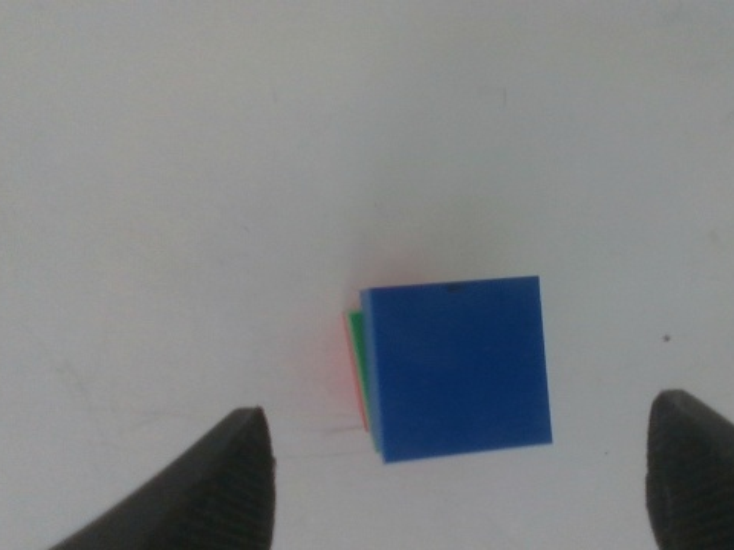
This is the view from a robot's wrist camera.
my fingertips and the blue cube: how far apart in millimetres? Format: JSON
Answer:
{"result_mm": 81}
